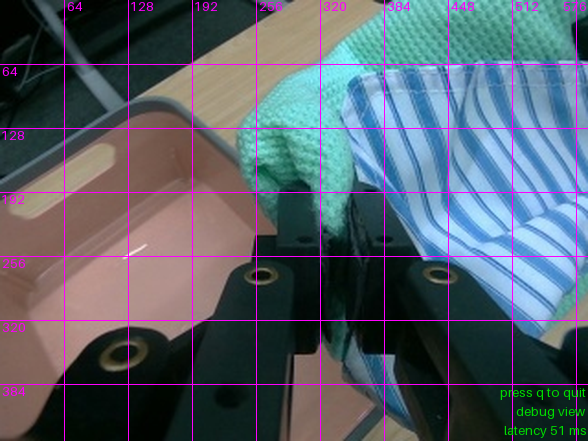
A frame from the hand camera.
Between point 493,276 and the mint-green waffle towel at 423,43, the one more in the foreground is point 493,276.
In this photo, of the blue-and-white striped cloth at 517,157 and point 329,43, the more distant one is point 329,43.
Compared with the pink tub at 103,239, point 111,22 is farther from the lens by 147 cm.
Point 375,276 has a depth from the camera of 8 cm.
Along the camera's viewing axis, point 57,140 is 149 cm out.
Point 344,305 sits 10 cm from the camera.
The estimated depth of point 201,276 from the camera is 31 cm.
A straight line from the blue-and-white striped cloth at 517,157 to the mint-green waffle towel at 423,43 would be 5 cm long.
